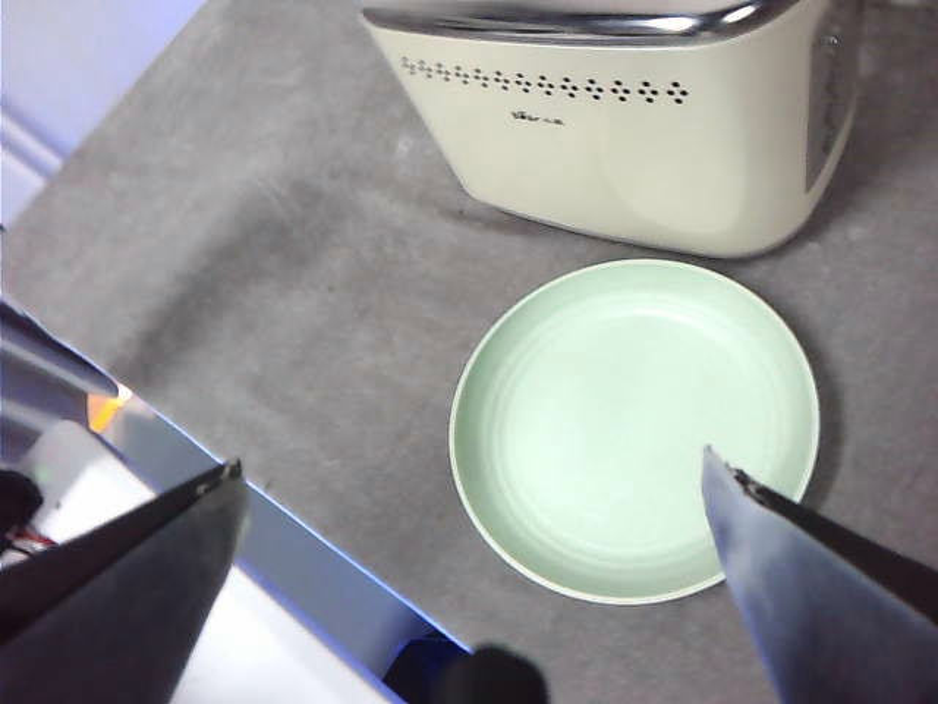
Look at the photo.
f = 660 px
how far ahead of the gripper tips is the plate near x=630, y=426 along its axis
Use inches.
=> Roughly 8.8 in
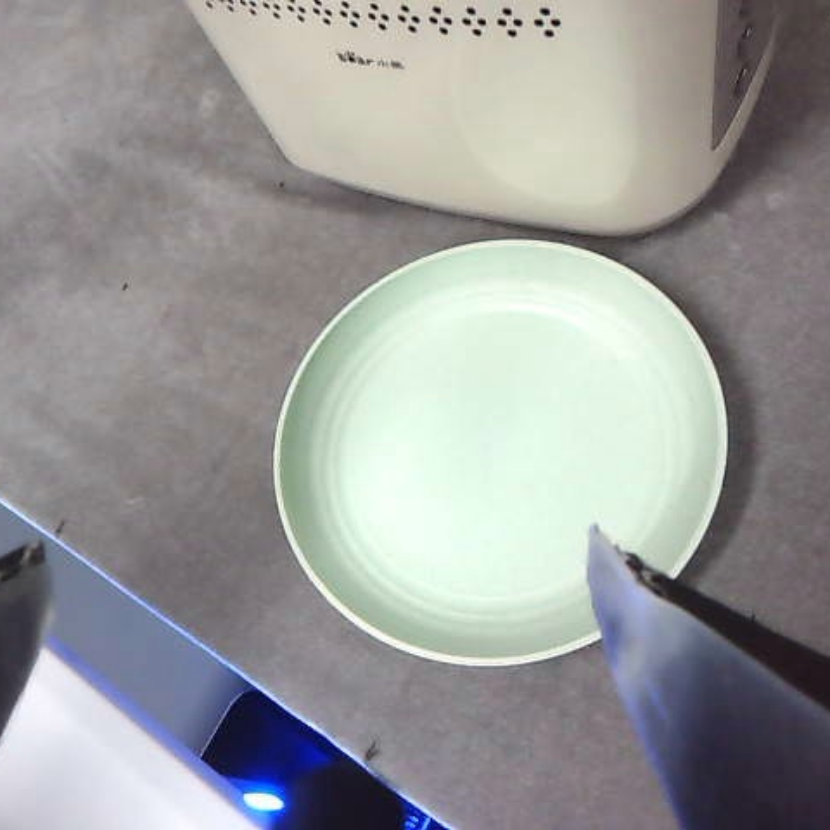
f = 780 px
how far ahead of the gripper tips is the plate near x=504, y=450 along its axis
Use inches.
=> Roughly 8.6 in
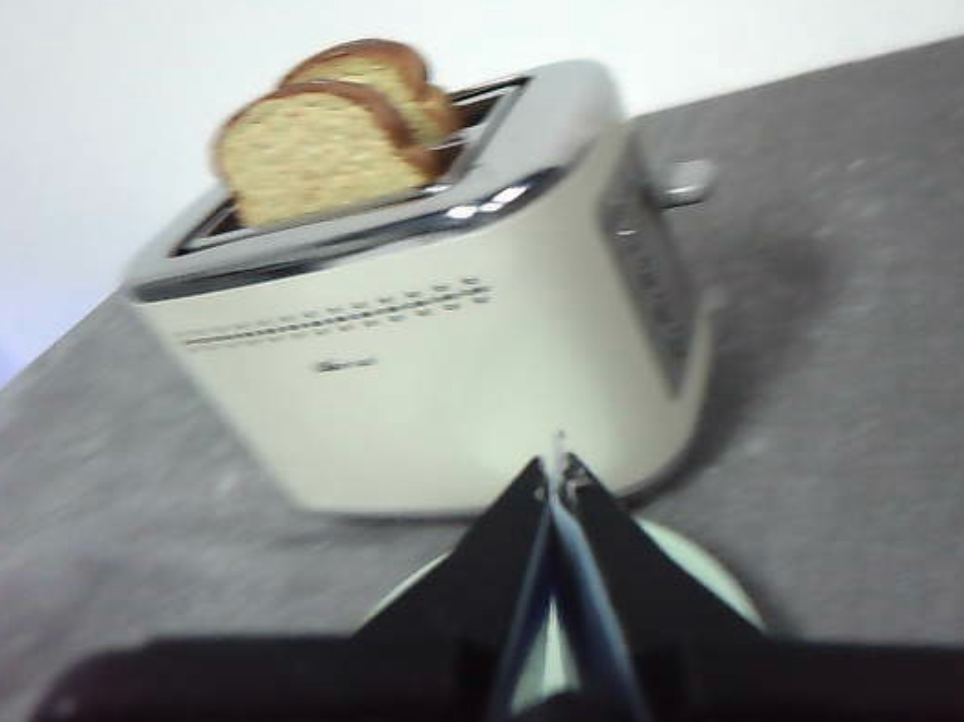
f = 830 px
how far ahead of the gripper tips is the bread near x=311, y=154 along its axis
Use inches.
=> Roughly 9.6 in
